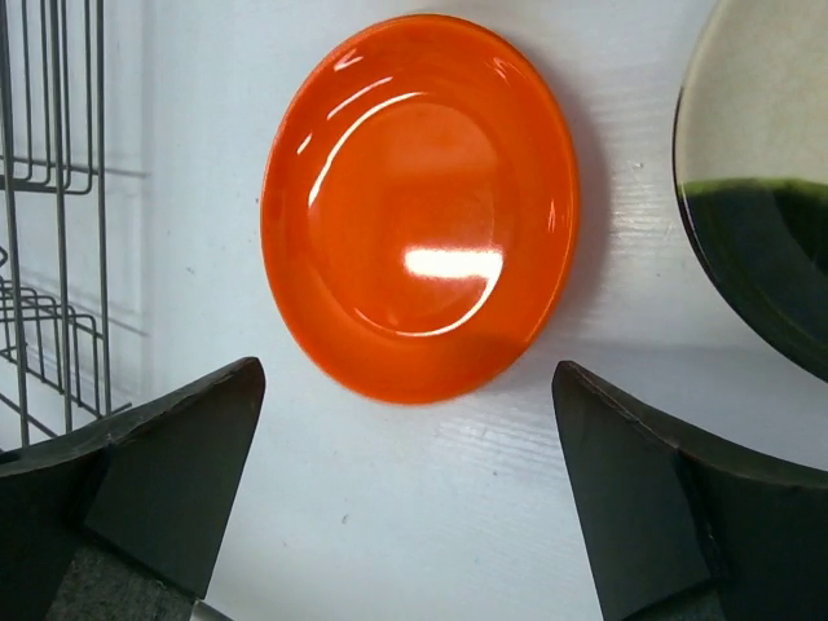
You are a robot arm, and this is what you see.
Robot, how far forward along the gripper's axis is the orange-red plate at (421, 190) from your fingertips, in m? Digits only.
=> 0.09
